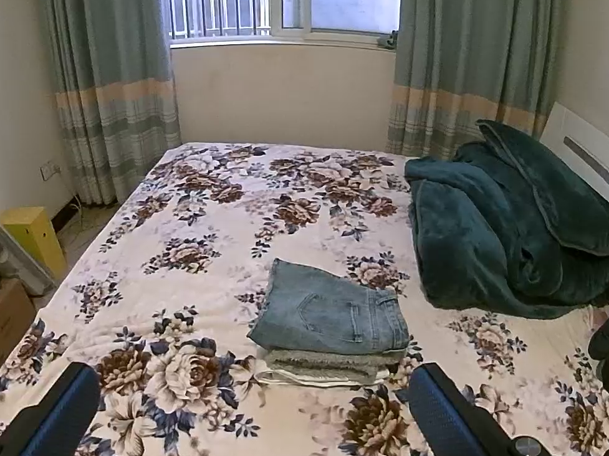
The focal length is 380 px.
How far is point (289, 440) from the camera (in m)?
0.695
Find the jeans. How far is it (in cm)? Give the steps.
Location: (312, 310)
Edges: (264, 301), (408, 335)
Apparent span = sqrt((408 - 264)**2 + (335 - 301)**2) = 148 px
Physical span ~ 31.3 cm
Distance from the camera = focal length * physical span / apparent span = 380 * 31.3 / 148 = 80.4 cm
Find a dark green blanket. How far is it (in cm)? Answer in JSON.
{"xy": [513, 234], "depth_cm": 93.2}
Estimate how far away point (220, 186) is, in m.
1.532
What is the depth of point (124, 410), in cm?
75.4
